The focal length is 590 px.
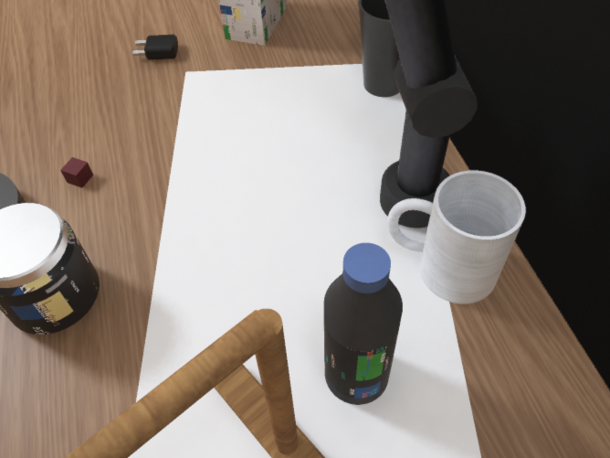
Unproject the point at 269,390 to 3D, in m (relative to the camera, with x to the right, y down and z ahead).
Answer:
(-0.021, 0.097, 0.354)

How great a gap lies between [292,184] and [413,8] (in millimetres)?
271

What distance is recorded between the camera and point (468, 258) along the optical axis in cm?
48.6

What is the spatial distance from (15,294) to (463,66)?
0.920 m

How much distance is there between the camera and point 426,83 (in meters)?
0.462

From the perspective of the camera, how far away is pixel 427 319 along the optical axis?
21.12 inches

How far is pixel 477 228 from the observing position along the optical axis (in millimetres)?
559

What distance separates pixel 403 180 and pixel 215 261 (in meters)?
0.201

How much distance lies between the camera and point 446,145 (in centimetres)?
53.2

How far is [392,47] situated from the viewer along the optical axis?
650 millimetres

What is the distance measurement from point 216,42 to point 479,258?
495 millimetres

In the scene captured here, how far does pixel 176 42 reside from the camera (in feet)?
2.558

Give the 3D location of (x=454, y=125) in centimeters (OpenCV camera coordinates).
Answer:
(12.5, -8.7, 49.0)

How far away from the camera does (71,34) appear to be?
81.7 centimetres

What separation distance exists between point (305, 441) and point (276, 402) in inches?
4.47

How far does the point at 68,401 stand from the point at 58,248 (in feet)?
0.434

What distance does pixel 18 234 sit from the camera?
489 mm

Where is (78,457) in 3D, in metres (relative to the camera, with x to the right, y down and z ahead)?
(-0.098, 0.099, 0.257)
